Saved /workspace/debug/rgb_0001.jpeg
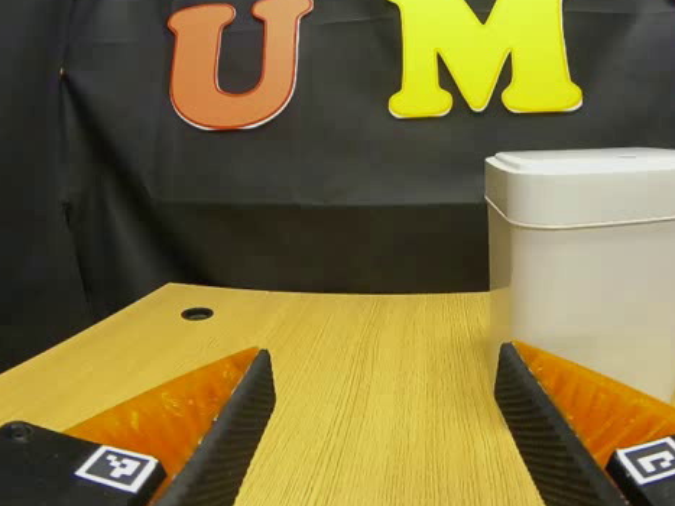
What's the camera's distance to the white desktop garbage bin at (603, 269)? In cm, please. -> Around 28.6 centimeters.
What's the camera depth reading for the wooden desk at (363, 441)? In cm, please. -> Around 38.7 centimeters.
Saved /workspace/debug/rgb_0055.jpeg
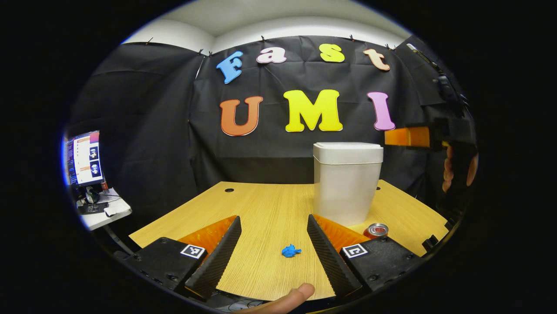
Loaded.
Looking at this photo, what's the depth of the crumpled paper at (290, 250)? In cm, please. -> Around 25.2 centimeters.
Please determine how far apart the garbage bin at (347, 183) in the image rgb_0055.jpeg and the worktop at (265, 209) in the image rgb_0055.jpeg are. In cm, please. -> Around 31.5 centimeters.
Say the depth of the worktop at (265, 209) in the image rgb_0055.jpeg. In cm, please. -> Around 49.2 centimeters.
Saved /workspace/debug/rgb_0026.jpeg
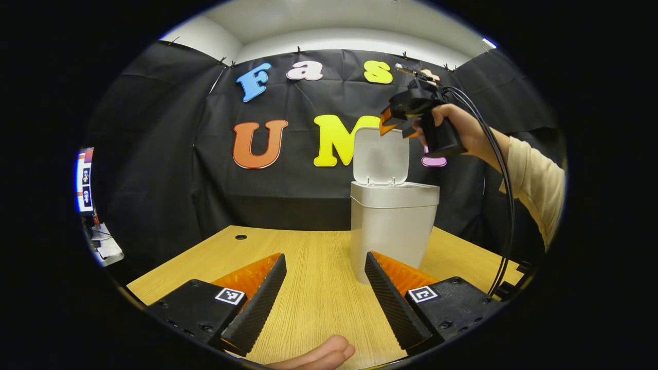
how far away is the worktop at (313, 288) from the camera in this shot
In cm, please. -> Around 31.7 centimeters.
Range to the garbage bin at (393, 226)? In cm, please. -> Around 29.4 centimeters.
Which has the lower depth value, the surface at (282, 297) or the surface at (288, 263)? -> The surface at (282, 297).
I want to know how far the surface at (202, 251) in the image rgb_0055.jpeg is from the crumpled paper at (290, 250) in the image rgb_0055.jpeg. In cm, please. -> Around 26.3 centimeters.
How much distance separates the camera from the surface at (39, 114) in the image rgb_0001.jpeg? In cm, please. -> Around 73.0 centimeters.
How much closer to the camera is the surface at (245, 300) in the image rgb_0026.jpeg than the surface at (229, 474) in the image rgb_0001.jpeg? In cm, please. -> 4.1 centimeters.
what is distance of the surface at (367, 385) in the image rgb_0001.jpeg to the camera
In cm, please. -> Around 48.5 centimeters.
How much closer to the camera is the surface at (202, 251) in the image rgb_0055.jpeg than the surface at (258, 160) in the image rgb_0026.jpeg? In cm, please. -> 65.6 centimeters.
